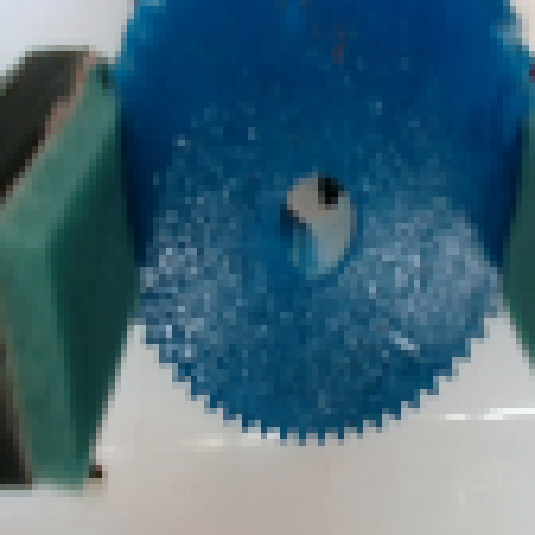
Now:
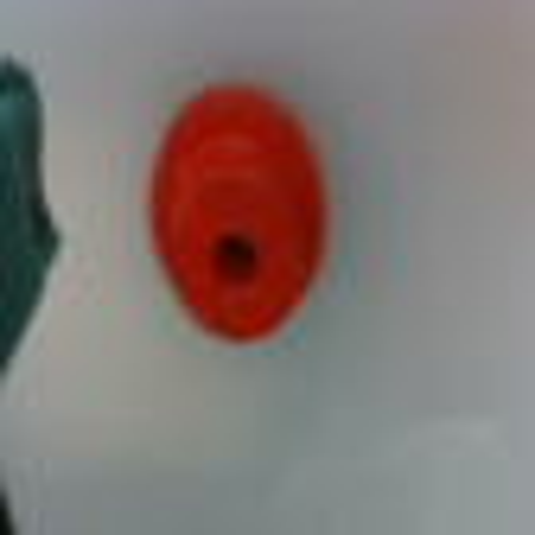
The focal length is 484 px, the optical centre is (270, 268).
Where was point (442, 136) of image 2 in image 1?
out of view
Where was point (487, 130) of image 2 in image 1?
out of view
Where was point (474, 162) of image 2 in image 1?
out of view
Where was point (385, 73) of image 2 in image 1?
out of view
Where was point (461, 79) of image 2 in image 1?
out of view
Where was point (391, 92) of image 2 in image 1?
out of view
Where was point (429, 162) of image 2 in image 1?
out of view
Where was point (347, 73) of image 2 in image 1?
out of view
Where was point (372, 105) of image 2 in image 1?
out of view
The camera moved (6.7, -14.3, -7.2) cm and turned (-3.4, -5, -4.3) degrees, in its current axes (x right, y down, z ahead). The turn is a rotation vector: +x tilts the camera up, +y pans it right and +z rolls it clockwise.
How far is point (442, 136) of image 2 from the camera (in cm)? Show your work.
Match in image 1: out of view, so can't triangulate
Depth by eye ≈ 27.1 cm
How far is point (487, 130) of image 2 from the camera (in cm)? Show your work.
Match in image 1: out of view, so can't triangulate
Depth by eye ≈ 26.9 cm
